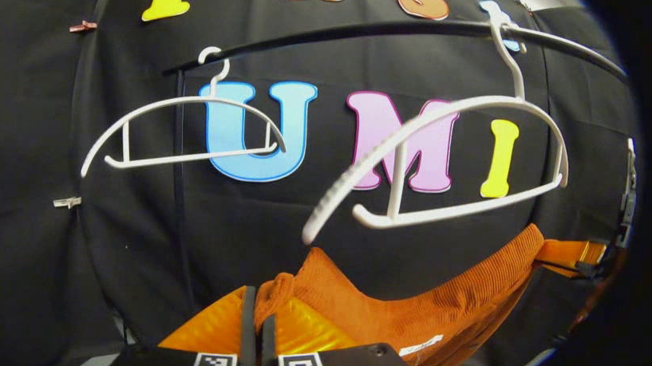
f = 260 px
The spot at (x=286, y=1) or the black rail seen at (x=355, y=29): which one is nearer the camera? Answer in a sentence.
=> The black rail seen at (x=355, y=29) is closer.
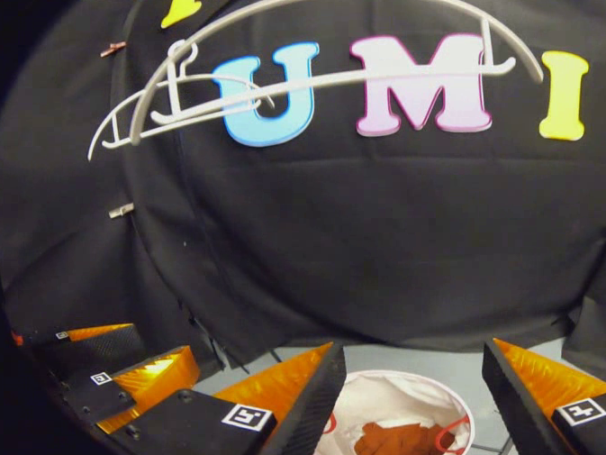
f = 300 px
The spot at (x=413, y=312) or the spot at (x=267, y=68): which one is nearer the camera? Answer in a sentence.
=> The spot at (x=267, y=68) is closer.
